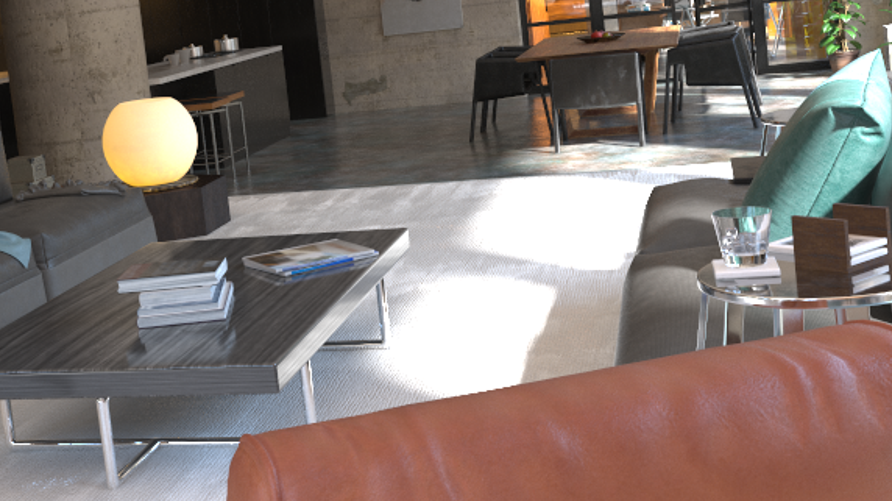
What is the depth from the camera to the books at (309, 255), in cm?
411.0
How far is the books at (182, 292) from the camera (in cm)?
366.4
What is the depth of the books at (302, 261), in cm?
411.0
